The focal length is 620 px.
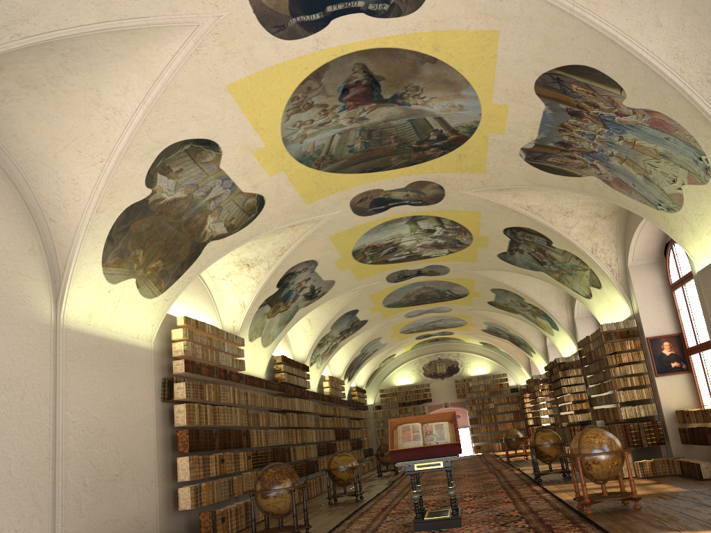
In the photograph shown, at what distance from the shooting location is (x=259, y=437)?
1744 cm

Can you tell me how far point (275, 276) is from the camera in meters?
17.4

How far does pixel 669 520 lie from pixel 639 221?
784 centimetres

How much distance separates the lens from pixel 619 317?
17.3 m

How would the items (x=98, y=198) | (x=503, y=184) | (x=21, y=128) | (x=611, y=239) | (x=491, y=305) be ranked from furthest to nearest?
(x=491, y=305)
(x=611, y=239)
(x=503, y=184)
(x=98, y=198)
(x=21, y=128)

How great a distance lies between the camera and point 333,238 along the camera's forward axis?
56.9 feet

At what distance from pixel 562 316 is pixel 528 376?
1651 cm

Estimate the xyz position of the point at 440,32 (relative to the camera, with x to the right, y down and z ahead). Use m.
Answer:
(1.28, -3.69, 9.24)

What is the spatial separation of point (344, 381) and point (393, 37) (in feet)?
86.8

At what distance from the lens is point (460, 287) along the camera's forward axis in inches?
1013

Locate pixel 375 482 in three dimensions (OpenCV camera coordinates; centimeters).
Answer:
(79, 810, 2445)

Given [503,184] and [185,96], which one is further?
[503,184]

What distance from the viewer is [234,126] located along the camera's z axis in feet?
34.9

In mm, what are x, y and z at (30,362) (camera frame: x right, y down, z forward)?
(-4952, 1279, 9393)

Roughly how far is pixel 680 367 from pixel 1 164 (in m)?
15.3

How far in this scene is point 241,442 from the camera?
1601cm

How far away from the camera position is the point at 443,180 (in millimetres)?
14704

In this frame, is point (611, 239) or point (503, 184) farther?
point (611, 239)

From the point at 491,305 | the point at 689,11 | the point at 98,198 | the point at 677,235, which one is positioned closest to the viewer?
the point at 689,11

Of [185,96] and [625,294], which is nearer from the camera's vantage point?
[185,96]

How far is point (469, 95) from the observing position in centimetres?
1090

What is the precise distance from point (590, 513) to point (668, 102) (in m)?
6.66

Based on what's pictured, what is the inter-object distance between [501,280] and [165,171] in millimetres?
15537
